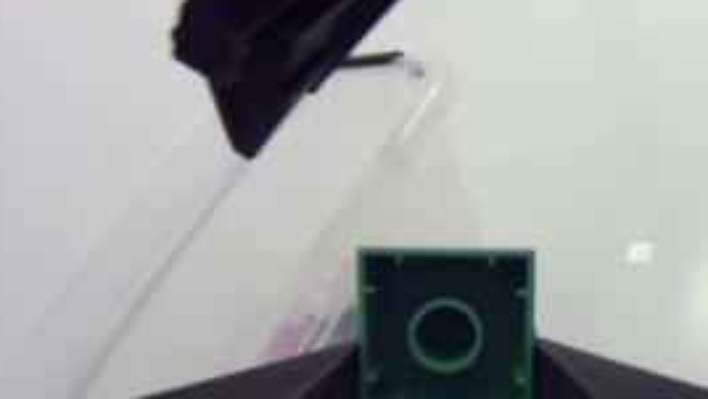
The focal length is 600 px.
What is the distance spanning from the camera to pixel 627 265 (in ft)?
1.166

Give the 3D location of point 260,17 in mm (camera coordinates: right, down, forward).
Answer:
(-30, -56, 177)

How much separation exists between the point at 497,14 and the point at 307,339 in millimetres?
562

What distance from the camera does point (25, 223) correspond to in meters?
0.516

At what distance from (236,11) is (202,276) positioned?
0.239m

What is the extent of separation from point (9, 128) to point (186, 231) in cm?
26.9

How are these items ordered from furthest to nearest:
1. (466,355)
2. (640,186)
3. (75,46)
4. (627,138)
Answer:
1. (75,46)
2. (627,138)
3. (640,186)
4. (466,355)

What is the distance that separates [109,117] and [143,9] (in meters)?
0.121

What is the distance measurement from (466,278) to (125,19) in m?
0.580

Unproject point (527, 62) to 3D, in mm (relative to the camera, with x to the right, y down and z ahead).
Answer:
(172, -139, 574)

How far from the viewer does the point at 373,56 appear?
313 millimetres

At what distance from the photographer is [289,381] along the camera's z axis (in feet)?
0.265

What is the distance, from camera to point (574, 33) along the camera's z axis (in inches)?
22.56

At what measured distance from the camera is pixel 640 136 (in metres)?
0.429

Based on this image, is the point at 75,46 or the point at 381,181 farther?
the point at 75,46

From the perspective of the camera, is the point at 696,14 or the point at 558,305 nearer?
the point at 558,305

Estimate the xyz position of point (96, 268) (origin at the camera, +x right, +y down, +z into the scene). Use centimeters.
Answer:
(-15.5, 4.0, 33.4)

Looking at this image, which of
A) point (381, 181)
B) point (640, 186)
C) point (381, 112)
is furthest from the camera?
point (640, 186)

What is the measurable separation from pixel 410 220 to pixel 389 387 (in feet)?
0.589

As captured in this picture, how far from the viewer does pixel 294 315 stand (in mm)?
216

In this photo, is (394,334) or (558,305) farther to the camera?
(558,305)

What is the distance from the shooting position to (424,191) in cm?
28.5

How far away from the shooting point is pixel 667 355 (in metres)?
0.300
